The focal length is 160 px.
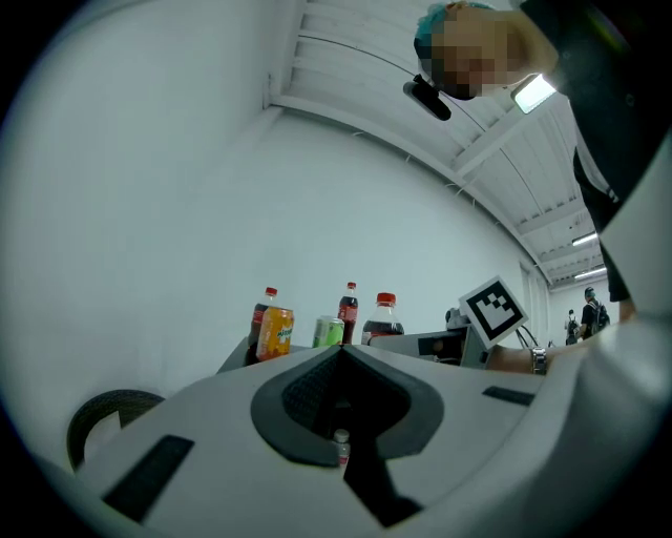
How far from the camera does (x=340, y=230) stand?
3.125 feet

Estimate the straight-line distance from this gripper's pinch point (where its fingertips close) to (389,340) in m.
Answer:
0.103

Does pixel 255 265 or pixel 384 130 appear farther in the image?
pixel 384 130

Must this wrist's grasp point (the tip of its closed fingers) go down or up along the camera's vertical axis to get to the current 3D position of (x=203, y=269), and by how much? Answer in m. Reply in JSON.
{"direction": "up", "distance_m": 0.044}

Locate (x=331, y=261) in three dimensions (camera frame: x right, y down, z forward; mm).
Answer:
(-43, -37, 888)

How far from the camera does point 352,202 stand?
3.390 ft

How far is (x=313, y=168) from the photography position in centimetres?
100.9

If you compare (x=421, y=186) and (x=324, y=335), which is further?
(x=421, y=186)

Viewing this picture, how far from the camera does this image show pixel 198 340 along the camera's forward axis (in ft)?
1.857

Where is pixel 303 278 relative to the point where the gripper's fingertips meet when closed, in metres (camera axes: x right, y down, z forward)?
(-0.191, 0.006, 0.707)

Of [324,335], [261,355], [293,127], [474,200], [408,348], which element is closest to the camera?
[408,348]

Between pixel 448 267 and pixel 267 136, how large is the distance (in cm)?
180.5

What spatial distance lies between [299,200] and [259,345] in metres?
0.859

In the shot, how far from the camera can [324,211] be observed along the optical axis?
3.120 ft

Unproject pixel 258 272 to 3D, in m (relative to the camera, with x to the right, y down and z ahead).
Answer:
(-0.402, 0.026, 0.746)

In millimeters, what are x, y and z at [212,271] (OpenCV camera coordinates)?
(-622, 20, 662)

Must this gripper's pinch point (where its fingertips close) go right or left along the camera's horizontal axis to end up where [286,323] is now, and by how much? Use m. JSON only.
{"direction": "left", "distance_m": 0.113}

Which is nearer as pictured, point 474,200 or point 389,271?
point 389,271

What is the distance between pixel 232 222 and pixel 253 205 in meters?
0.154

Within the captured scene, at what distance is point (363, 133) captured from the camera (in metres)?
1.267

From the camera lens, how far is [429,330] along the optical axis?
3.218ft

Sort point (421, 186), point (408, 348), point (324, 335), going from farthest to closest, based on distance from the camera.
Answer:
1. point (421, 186)
2. point (324, 335)
3. point (408, 348)

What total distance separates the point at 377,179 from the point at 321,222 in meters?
0.655

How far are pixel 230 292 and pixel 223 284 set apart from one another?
0.185ft

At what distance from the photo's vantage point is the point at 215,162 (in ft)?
2.433

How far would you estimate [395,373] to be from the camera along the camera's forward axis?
67mm

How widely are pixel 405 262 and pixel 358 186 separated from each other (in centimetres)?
64.4
